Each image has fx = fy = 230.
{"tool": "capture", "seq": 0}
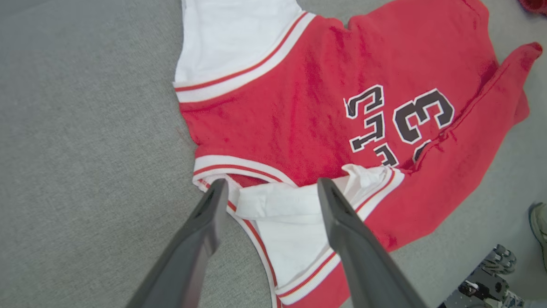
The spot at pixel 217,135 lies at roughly 20 centimetres from the camera.
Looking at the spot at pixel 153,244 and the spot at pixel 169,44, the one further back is the spot at pixel 169,44.
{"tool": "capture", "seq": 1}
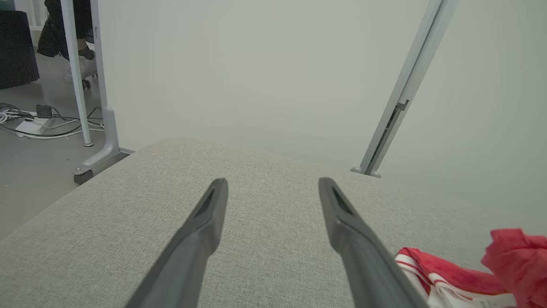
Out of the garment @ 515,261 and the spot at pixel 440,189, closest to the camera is the garment @ 515,261.
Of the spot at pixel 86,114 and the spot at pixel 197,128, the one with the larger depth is the spot at pixel 86,114.
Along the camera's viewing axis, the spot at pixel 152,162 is 38 centimetres out.
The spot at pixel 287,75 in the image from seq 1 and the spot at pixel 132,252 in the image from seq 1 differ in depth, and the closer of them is the spot at pixel 132,252 in the image from seq 1.
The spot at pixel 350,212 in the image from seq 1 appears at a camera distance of 8 centimetres.
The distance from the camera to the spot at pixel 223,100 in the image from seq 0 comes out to 21 centimetres.
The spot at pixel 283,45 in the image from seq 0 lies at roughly 23 centimetres from the camera.
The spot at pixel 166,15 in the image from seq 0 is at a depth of 23 centimetres.
